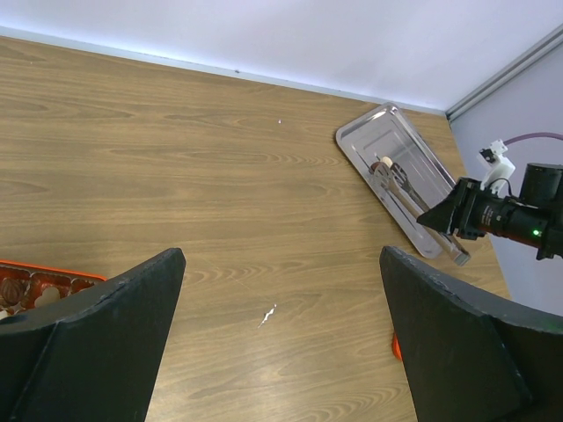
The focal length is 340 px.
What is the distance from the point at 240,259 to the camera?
0.556 metres

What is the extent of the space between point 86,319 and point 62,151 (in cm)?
52.0

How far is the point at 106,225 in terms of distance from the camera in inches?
19.28

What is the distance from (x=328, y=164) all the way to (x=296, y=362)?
0.384 meters

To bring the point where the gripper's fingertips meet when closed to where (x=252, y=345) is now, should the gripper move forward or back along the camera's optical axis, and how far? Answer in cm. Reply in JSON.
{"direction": "forward", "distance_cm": 36.5}

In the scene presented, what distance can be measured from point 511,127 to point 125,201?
2.975ft

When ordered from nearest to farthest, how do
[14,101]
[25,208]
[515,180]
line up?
[25,208]
[14,101]
[515,180]

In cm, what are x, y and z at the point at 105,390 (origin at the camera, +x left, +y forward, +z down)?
(4.6, 8.7, 4.5)

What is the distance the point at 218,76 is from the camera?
675 mm

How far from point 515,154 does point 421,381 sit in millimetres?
940

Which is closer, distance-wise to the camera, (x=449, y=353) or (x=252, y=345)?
(x=449, y=353)

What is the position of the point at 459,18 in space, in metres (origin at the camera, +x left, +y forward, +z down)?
(-0.348, 0.677, -0.389)

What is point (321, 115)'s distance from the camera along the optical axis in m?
0.756

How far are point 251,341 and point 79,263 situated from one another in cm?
26.5

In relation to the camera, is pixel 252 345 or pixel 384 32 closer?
pixel 252 345

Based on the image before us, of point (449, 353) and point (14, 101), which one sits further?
point (14, 101)

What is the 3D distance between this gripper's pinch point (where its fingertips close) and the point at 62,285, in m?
0.397

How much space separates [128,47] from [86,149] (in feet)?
0.716

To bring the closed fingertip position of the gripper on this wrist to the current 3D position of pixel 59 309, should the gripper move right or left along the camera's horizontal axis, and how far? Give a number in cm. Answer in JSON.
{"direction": "left", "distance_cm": 5.3}

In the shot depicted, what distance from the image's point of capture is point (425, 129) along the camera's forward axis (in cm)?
91.0

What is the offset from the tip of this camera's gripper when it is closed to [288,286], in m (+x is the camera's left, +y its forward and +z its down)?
(-0.008, 0.425, 0.103)

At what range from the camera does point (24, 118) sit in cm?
49.6

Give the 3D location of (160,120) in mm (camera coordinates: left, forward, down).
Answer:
(213, 587, -161)

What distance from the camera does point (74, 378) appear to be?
0.074m

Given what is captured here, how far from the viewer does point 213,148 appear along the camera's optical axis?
24.04 inches

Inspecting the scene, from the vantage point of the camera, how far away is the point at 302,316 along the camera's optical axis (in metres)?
0.565

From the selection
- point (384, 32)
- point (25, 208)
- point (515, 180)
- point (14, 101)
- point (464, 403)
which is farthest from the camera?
point (515, 180)
